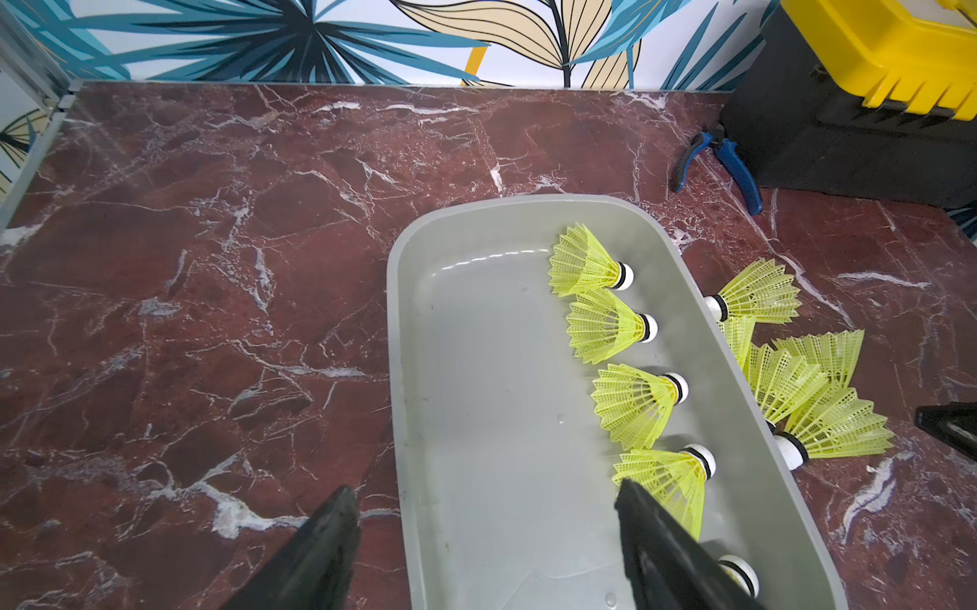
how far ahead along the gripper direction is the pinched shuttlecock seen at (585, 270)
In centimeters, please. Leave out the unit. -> 22.1
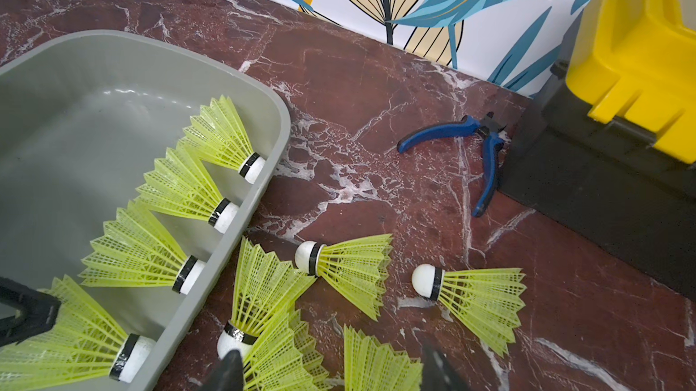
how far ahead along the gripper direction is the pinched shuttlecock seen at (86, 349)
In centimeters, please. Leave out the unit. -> 6.4
